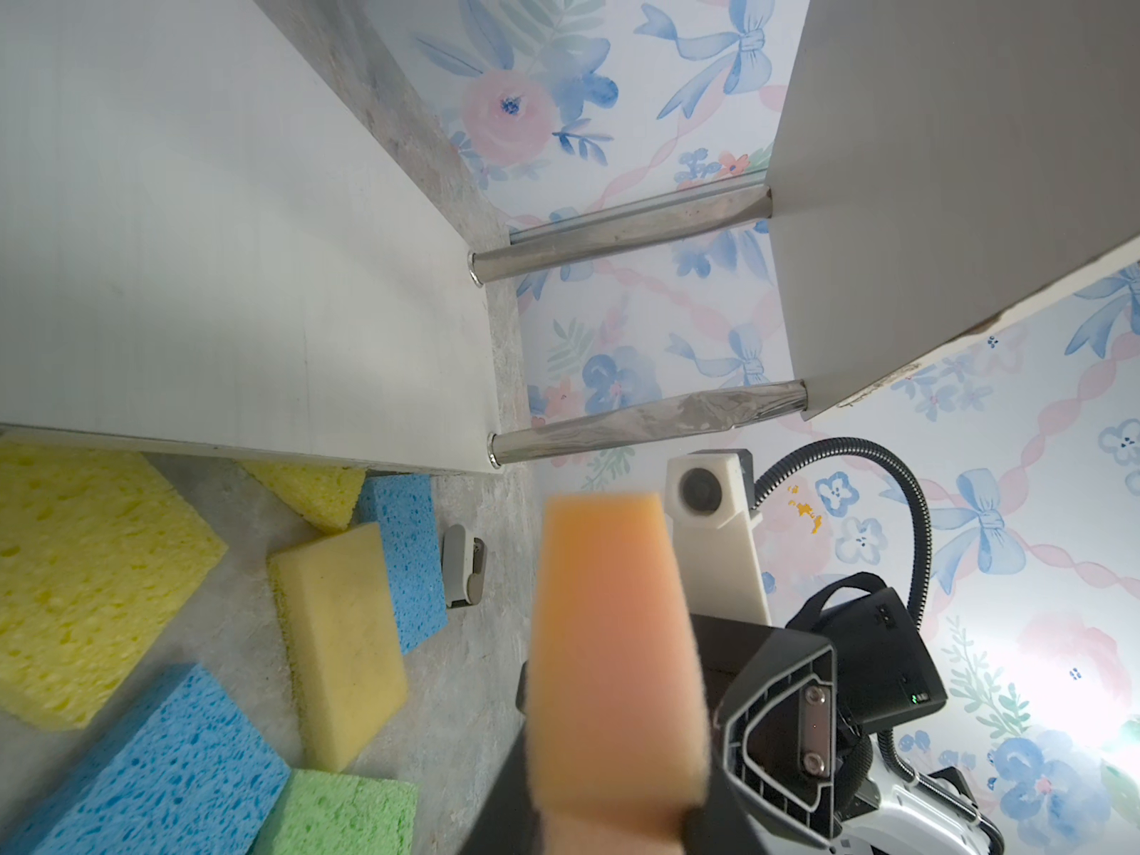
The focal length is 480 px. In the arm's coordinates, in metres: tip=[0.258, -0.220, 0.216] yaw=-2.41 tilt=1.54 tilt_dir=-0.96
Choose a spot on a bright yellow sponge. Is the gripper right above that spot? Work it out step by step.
Bright yellow sponge: pixel (78, 553)
Going straight down, the gripper lands at: (37, 785)
Error right in the image: about -0.016 m (measured parallel to the ground, though from here the point appears right of the landing spot)
Error up in the image: about 0.064 m
Image right, in the arm's axes = (cos(yaw), sin(yaw)) = (cos(-2.41), sin(-2.41)) = (-0.744, -0.668)
Image up, in the arm's axes = (-sin(yaw), cos(yaw)) = (0.668, -0.744)
Move = error right * image right + error up * image up = -0.016 * (-0.744, -0.668) + 0.064 * (0.668, -0.744) = (0.055, -0.037) m
Target = tip + move = (0.258, -0.220) + (0.055, -0.037) = (0.313, -0.257) m
Distance to move = sqrt(0.055^2 + (-0.037)^2) = 0.066 m
Lined up (within 0.02 m)? 0.066 >= 0.02, so no
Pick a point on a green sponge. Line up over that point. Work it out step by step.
Green sponge: pixel (339, 814)
Going straight down, the gripper lands at: (37, 785)
Error right in the image: about 0.163 m
Error up in the image: about 0.054 m (measured parallel to the ground, though from here the point appears below the landing spot)
Image right, in the arm's axes = (cos(yaw), sin(yaw)) = (cos(-2.41), sin(-2.41)) = (-0.744, -0.668)
Image up, in the arm's axes = (-sin(yaw), cos(yaw)) = (0.668, -0.744)
Move = error right * image right + error up * image up = 0.163 * (-0.744, -0.668) + 0.054 * (0.668, -0.744) = (-0.085, -0.149) m
Target = tip + move = (0.258, -0.220) + (-0.085, -0.149) = (0.173, -0.369) m
Distance to move = sqrt((-0.085)^2 + (-0.149)^2) = 0.172 m
Lined up to begin with (within 0.02 m)? 0.172 >= 0.02, so no
